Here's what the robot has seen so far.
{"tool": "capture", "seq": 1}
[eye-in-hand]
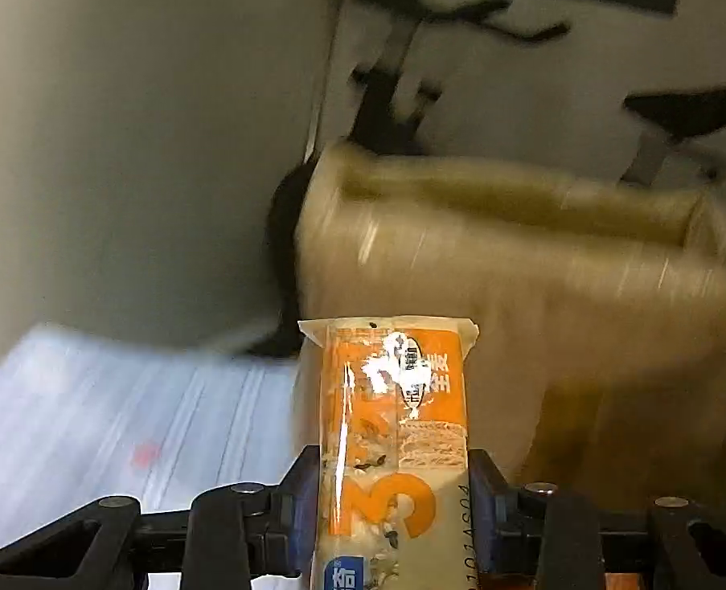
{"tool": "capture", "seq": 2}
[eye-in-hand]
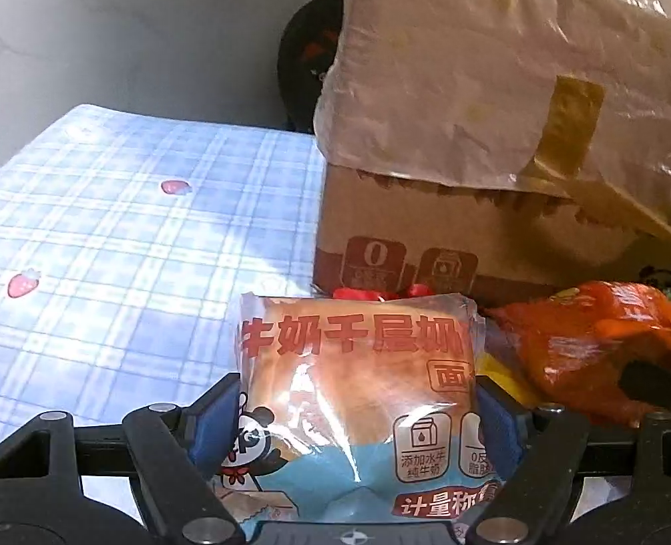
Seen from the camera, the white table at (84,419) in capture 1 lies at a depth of 467 millimeters.
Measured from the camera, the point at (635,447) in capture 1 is 275 millimeters away.
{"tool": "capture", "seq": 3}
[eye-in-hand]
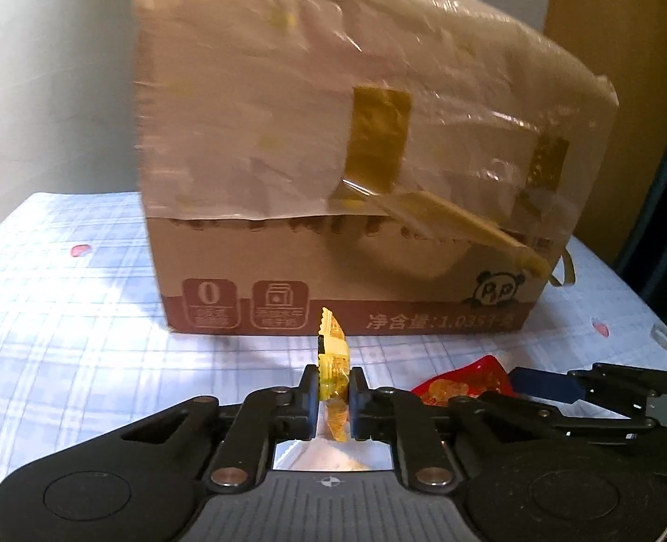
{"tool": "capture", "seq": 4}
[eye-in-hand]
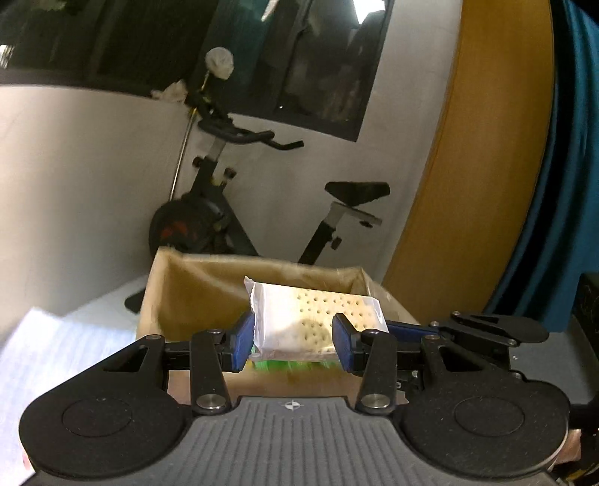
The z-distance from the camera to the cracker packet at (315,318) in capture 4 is 160 millimeters.
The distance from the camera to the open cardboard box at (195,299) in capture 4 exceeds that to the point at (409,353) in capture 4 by 262 millimeters.
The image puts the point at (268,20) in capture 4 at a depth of 1283 millimeters.
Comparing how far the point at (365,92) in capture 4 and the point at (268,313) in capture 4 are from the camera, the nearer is the point at (268,313) in capture 4.
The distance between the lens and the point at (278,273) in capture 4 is 391 millimeters.
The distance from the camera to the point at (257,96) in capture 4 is 1391 millimeters.
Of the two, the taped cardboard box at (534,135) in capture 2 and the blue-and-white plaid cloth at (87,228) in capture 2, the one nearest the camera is the taped cardboard box.
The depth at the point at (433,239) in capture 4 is 637 millimeters.
